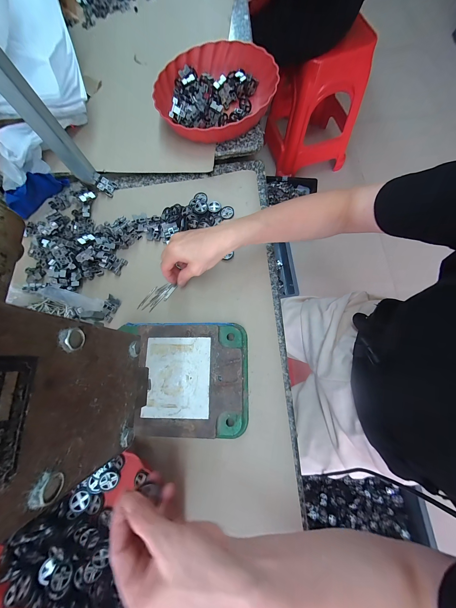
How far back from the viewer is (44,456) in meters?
0.08

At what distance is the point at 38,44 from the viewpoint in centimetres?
39.9

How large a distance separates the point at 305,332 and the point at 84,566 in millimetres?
518

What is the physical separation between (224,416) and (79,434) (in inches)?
9.03

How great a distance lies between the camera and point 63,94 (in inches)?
16.10

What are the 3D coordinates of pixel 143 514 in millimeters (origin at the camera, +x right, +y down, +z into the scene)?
(-78, 193, 194)

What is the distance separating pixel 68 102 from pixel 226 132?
0.33 metres

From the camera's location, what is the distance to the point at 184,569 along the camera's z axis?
168mm

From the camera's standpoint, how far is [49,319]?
0.286 feet

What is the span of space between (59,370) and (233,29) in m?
0.86

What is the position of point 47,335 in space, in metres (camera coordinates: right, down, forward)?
(-0.073, 0.013, 0.085)

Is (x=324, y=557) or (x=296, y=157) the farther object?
(x=296, y=157)

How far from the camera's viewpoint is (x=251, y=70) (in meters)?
0.45

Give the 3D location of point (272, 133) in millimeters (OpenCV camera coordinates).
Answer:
(223, -848, 1049)

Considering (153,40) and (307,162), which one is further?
(307,162)

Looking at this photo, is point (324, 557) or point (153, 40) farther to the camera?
point (153, 40)

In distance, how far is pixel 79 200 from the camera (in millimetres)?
433

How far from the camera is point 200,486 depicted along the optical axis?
29.1cm

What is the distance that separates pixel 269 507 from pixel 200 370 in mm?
205

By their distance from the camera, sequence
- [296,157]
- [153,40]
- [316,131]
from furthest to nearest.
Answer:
[316,131] → [296,157] → [153,40]

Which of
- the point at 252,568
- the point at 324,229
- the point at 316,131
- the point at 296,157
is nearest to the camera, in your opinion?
the point at 252,568

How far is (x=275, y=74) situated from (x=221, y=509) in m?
0.73

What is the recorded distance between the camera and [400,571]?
0.716ft
